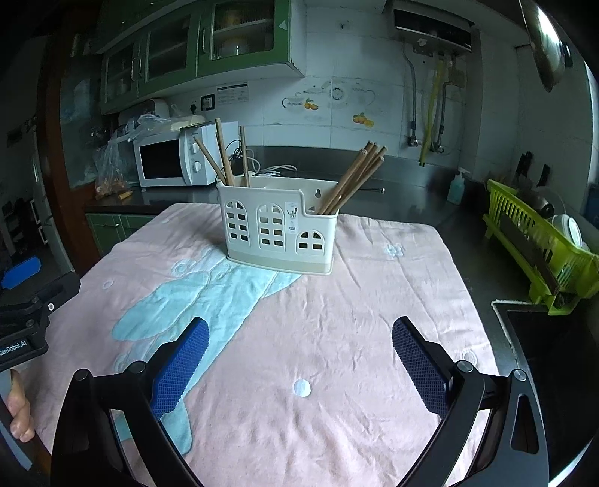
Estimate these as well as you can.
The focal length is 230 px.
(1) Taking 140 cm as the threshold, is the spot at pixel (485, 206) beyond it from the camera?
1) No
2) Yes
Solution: 1
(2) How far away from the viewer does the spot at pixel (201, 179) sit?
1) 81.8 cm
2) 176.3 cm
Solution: 1
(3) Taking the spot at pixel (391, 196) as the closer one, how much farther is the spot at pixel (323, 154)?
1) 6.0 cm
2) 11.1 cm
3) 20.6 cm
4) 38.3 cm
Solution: 3
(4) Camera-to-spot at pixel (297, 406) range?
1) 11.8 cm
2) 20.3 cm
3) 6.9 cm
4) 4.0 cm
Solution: 2
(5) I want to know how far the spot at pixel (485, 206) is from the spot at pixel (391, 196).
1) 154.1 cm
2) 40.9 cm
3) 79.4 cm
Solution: 2
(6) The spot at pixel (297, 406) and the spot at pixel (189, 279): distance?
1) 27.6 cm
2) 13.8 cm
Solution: 1
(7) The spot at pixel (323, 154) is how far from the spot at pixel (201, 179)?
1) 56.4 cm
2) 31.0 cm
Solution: 1
